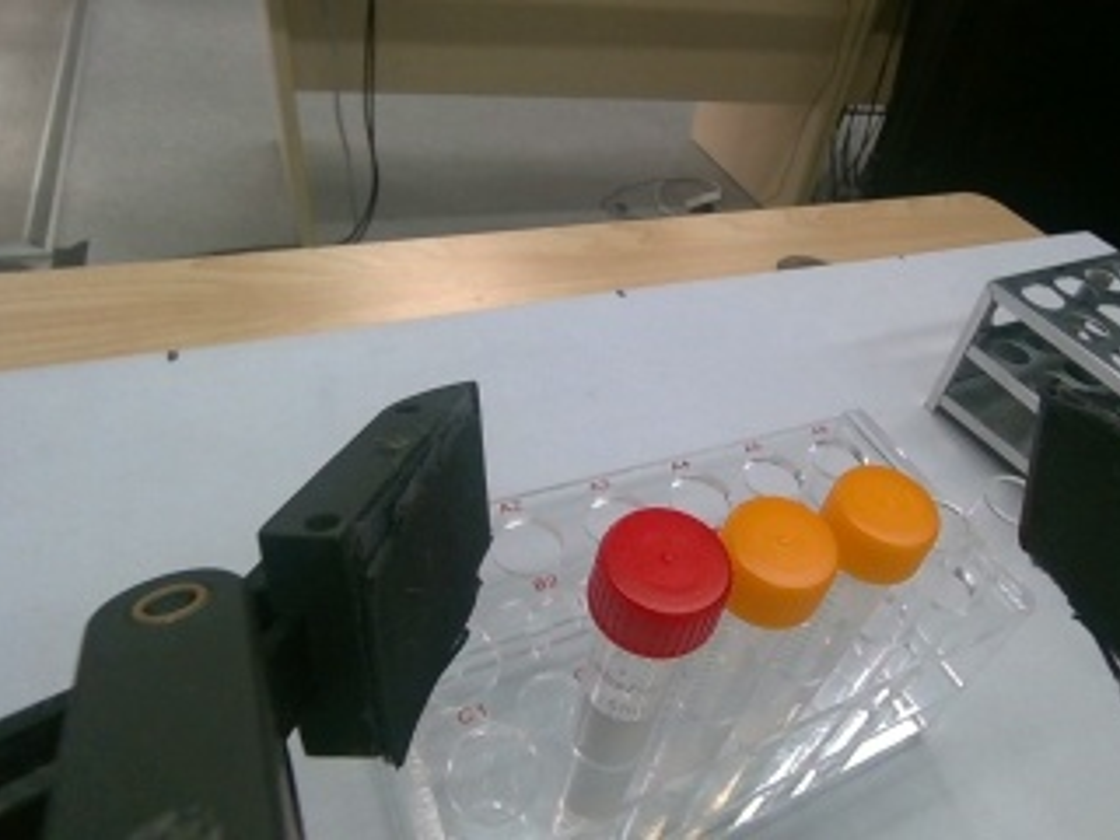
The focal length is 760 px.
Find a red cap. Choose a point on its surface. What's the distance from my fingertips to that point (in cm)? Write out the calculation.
Where the fingertips would meet: pixel (746, 433), depth ≈ 11.2 cm
Red cap: pixel (659, 572), depth ≈ 11.1 cm
Ahead = object depth − fingertip depth = 11.1 − 11.2 = -0.1 cm
Right of the fingertips ≈ -1.3 cm
Down from the fingertips ≈ 2.0 cm
Distance = √(ahead² + right² + down²) = √((-0.1)² + (-1.3)² + 2.0²) = 2.4 cm
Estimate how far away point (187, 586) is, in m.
0.063
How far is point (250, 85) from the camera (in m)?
2.085
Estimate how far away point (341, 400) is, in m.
0.301
